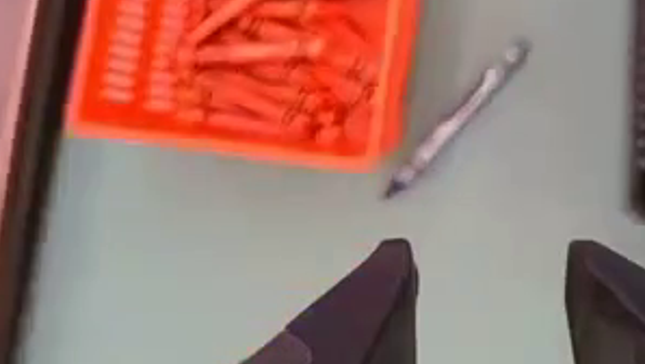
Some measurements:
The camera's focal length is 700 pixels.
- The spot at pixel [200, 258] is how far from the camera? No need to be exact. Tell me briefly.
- In camera coordinates, the spot at pixel [200, 258] has a depth of 367 millimeters.
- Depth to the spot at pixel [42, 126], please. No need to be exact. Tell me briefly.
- The spot at pixel [42, 126] appears at a camera distance of 419 millimeters.
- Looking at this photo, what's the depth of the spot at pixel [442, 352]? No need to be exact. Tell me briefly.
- The camera is separated from the spot at pixel [442, 352] by 307 millimeters.
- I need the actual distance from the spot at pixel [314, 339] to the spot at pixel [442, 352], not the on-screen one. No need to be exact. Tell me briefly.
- The distance from the spot at pixel [314, 339] to the spot at pixel [442, 352] is 246 millimeters.
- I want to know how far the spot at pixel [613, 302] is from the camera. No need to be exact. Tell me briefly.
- The depth of the spot at pixel [613, 302] is 81 millimeters.
